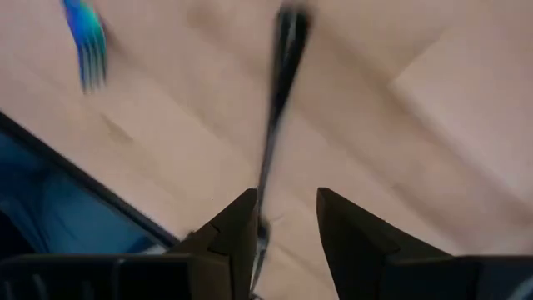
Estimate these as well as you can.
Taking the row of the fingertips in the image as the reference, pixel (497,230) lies below it.
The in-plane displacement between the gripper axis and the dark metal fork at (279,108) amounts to 0 in to the left and 1 in up.
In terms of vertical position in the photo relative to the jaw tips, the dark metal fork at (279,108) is further up.
